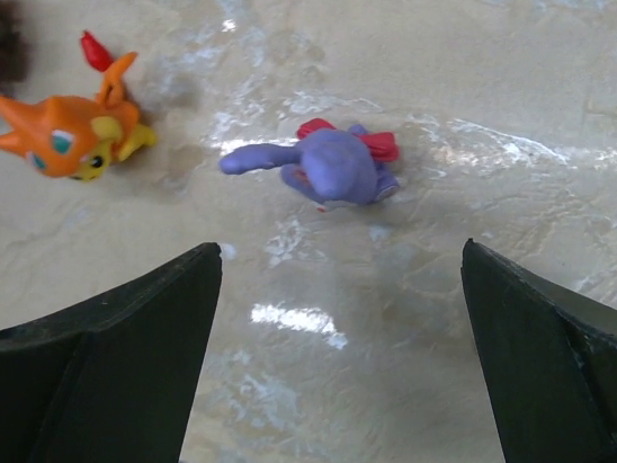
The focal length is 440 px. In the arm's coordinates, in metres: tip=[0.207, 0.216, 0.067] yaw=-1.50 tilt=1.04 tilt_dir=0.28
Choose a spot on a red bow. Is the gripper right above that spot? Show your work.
Red bow: pixel (381, 143)
Where the gripper would land: (378, 254)
Gap right in the picture ≈ 0.008 m
Gap up in the picture ≈ 0.044 m
Picture right, in the arm's axes = (cos(yaw), sin(yaw)) = (cos(-1.50), sin(-1.50)) = (0.071, -0.997)
Picture up, in the arm's axes = (-sin(yaw), cos(yaw)) = (0.997, 0.071)
Move = gap right × picture right + gap up × picture up = 0.008 × (0.071, -0.997) + 0.044 × (0.997, 0.071) = (0.044, -0.005) m
Target = tip + move = (0.207, 0.216) + (0.044, -0.005) = (0.251, 0.211) m
Length of the move = √(0.044² + (-0.005)²) = 0.044 m
Lined up (within 0.02 m)? 0.044 ≥ 0.02, so no
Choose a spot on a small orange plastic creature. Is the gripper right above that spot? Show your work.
Small orange plastic creature: pixel (70, 136)
Where the gripper would land: (378, 254)
Gap right in the picture ≈ -0.118 m
Gap up in the picture ≈ 0.049 m
Picture right, in the arm's axes = (cos(yaw), sin(yaw)) = (cos(-1.50), sin(-1.50)) = (0.071, -0.997)
Picture up, in the arm's axes = (-sin(yaw), cos(yaw)) = (0.997, 0.071)
Move = gap right × picture right + gap up × picture up = -0.118 × (0.071, -0.997) + 0.049 × (0.997, 0.071) = (0.040, 0.121) m
Target = tip + move = (0.207, 0.216) + (0.040, 0.121) = (0.247, 0.337) m
Length of the move = √(0.040² + 0.121²) = 0.127 m
Lined up (within 0.02 m)? 0.127 ≥ 0.02, so no
